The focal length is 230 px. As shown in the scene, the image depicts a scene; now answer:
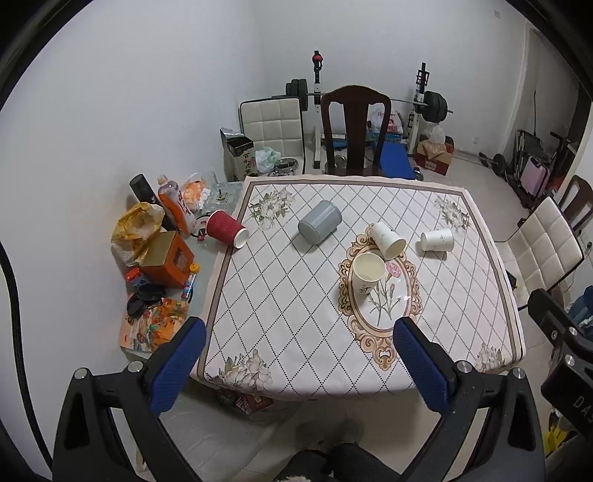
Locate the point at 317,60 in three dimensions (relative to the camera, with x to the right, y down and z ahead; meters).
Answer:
(0.175, -1.686, 1.483)

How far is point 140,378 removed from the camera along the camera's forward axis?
0.06 metres

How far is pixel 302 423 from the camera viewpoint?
907 millimetres

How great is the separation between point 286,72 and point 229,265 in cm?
216.2

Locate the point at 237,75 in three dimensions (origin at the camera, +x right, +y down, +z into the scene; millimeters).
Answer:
(-406, -1180, 1146)

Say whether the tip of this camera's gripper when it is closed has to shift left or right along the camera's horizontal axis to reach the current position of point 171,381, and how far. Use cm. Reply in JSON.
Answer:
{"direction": "left", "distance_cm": 5.2}

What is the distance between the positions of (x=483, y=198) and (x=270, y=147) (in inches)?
86.95

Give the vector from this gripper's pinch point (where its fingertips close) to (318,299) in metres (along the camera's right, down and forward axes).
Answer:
(0.050, 0.083, 0.419)

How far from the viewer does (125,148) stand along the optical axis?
0.48 m

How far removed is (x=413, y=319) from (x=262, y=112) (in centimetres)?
145.5

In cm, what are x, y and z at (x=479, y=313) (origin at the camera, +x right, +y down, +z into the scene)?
(50.6, 17.2, 46.6)

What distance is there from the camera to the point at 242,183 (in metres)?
0.85

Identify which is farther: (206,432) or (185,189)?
(185,189)

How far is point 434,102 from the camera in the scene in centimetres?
148.9

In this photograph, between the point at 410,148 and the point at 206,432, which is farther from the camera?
the point at 410,148

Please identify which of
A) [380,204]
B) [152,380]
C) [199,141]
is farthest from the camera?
[199,141]

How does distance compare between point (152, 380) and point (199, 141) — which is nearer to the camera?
point (152, 380)

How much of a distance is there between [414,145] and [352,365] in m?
2.41

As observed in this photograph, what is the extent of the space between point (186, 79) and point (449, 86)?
2574 mm

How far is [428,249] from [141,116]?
0.99 m

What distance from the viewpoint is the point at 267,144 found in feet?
4.79

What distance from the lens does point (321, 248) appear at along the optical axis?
638 millimetres

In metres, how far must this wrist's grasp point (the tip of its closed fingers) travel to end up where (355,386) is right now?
0.40

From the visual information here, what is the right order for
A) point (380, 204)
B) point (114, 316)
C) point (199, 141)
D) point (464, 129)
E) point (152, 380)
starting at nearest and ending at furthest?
point (152, 380)
point (114, 316)
point (380, 204)
point (199, 141)
point (464, 129)

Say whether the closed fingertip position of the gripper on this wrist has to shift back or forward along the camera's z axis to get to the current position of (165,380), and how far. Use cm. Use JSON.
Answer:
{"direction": "back", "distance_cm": 6.3}

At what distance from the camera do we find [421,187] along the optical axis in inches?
30.35

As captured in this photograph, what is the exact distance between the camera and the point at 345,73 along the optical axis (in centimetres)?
173.9
